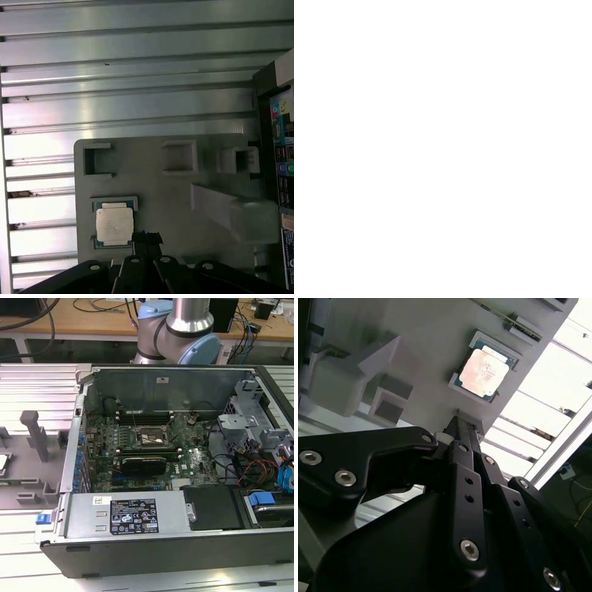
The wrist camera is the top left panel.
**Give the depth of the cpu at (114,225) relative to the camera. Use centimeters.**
27.7 centimeters

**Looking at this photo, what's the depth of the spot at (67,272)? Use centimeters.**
9.8 centimeters

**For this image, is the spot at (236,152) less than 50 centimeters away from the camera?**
yes

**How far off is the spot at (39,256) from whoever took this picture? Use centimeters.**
28.9 centimeters

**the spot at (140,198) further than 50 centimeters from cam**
no

